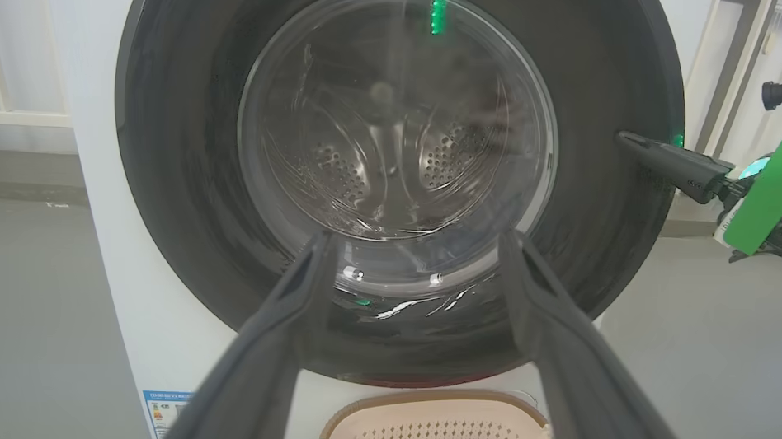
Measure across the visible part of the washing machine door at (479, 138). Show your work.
Physical size ≈ 49.6 cm
Opposite edges: (119, 138), (682, 138)
Size in pixels = 682 - 119 = 563 px
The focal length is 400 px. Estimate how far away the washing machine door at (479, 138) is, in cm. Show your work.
Depth = focal length × physical size / size in pixels = 400 × 49.6 / 563 = 35.2 cm
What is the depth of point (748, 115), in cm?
149.7
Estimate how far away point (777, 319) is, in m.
1.052
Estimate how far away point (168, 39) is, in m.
0.320
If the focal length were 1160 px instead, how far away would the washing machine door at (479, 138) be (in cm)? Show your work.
Depth = focal length × physical size / size in pixels = 1160 × 49.6 / 563 = 102.2 cm
